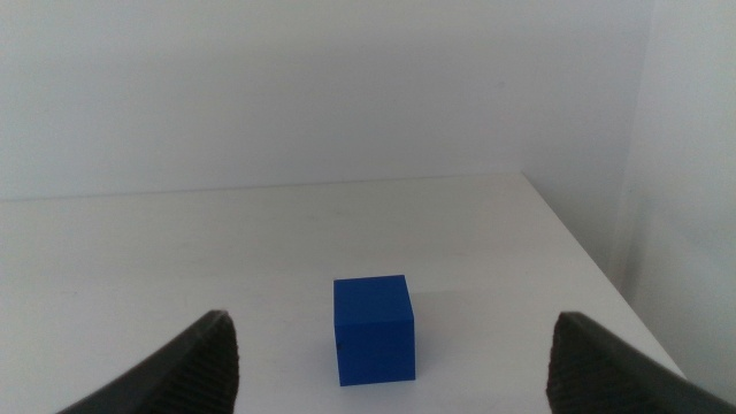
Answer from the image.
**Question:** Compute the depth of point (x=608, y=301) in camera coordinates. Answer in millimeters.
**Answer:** 402 mm, roughly.

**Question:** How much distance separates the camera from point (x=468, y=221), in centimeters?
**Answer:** Close to 54.5 cm.

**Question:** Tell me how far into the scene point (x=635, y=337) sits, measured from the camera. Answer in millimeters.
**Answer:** It's 361 mm away.

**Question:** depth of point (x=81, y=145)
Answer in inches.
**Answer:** The depth is 25.2 in.

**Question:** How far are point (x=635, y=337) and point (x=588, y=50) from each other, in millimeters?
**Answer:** I get 369 mm.

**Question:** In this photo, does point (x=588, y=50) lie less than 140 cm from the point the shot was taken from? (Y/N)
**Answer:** Y.

